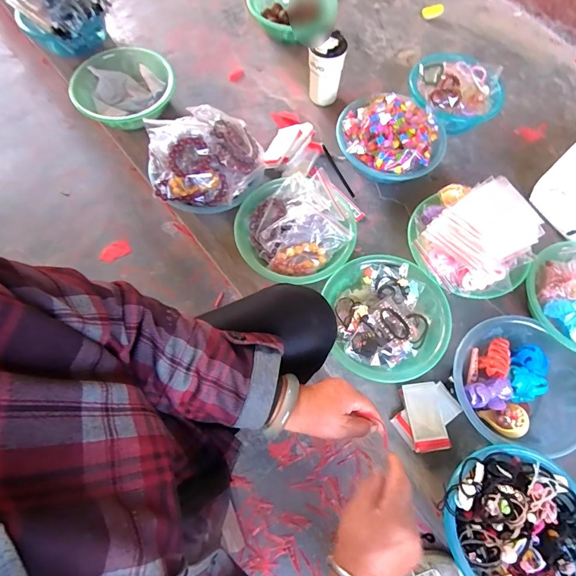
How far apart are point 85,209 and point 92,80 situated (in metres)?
0.333

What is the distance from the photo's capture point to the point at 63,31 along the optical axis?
0.951 meters

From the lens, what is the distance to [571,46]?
104.6 centimetres

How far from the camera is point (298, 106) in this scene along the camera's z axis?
93.3 cm

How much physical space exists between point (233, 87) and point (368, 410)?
89.0 centimetres

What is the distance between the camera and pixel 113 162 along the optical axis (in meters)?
1.073

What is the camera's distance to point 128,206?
3.370 ft

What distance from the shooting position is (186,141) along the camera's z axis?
2.393 feet

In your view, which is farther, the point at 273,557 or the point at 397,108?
the point at 397,108

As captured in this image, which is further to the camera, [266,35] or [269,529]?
[266,35]

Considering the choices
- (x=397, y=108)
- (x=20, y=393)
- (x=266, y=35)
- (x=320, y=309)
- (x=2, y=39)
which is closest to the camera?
(x=20, y=393)

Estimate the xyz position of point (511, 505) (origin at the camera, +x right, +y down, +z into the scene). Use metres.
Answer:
(0.335, 0.326, 0.497)

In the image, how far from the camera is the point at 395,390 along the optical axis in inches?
25.08

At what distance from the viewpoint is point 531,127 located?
0.910 metres

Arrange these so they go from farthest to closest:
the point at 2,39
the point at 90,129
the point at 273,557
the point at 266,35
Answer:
the point at 2,39, the point at 90,129, the point at 266,35, the point at 273,557

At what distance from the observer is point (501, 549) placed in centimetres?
47.1

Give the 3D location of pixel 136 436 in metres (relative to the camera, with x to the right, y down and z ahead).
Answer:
(-0.117, 0.116, 0.264)

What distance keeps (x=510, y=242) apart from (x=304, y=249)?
37.9cm

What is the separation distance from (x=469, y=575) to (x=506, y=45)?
4.343 feet

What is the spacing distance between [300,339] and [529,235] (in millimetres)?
501

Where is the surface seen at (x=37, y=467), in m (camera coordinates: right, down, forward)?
(-0.146, 0.106, 0.200)

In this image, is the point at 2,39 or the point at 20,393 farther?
the point at 2,39

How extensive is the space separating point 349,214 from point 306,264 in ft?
0.449
